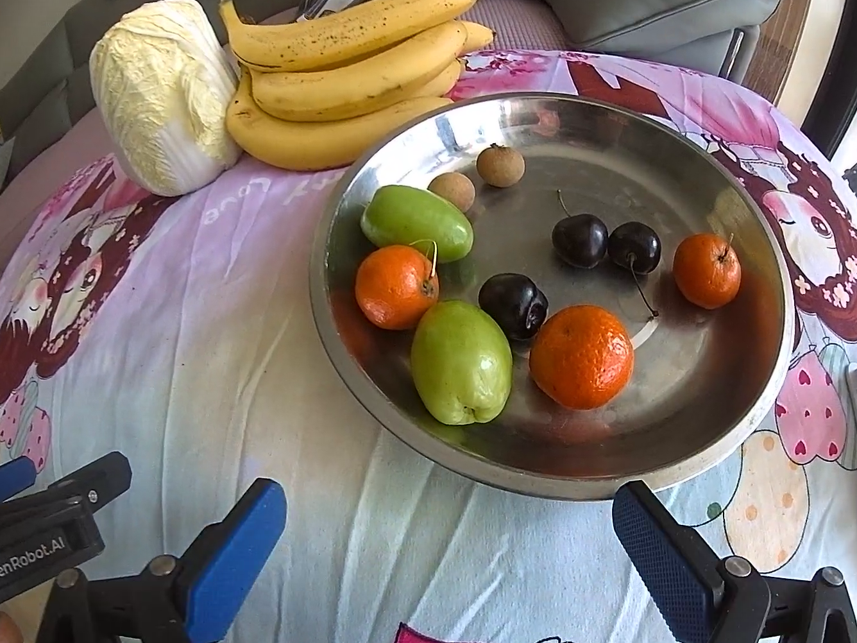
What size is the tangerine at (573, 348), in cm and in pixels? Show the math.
Actual span ≈ 3.9 cm
Opposite edges: (546, 321), (618, 393)
Apparent span = √((618 − 546)² + (393 − 321)²) = 102 px
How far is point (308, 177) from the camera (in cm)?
24.4
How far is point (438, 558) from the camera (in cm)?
13.6
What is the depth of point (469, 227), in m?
0.180
